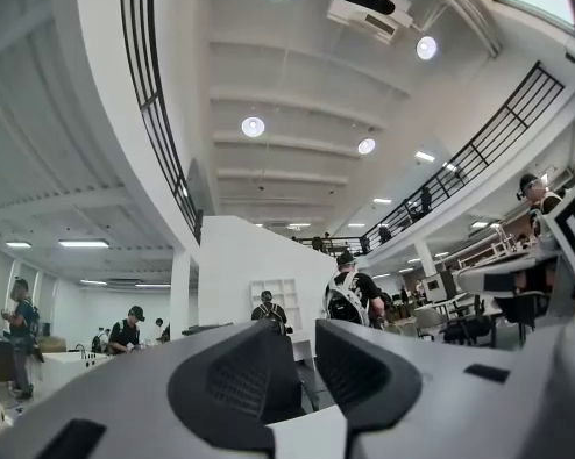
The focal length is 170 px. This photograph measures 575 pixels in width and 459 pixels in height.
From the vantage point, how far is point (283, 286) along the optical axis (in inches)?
160.91

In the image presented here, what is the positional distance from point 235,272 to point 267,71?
17.607ft

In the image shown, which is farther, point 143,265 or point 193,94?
point 143,265

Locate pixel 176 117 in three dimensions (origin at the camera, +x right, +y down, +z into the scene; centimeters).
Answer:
(-223.3, -224.6, 287.1)

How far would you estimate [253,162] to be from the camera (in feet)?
22.275

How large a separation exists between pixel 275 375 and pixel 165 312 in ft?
19.214

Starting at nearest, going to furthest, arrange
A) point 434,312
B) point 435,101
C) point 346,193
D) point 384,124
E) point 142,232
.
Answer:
point 434,312, point 142,232, point 435,101, point 384,124, point 346,193

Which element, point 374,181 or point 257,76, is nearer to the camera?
point 257,76

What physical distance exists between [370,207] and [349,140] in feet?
13.340

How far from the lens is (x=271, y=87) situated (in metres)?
4.282

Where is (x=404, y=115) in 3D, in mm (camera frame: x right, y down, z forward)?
(4139, -4112, 4941)

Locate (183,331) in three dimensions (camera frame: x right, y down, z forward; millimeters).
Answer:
(-1506, 1466, 2111)

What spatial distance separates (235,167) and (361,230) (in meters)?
8.861

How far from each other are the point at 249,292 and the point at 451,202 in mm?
5721

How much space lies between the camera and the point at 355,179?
812.4cm

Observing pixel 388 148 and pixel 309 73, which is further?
pixel 388 148

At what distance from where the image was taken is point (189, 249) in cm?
326.2

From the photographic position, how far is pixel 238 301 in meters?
3.727

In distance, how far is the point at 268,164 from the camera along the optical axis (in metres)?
7.040

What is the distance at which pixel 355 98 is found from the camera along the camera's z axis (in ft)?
15.503

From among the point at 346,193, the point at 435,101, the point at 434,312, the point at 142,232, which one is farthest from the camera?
the point at 346,193

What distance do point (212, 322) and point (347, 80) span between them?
737.8cm

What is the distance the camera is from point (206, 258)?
161.64 inches
